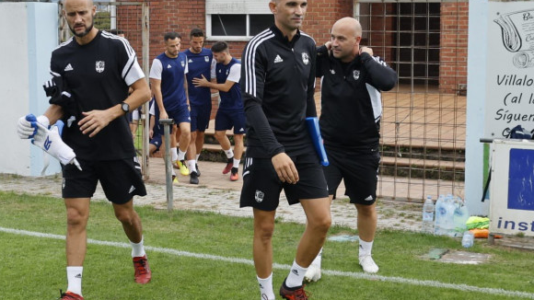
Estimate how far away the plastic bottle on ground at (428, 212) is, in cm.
803.9
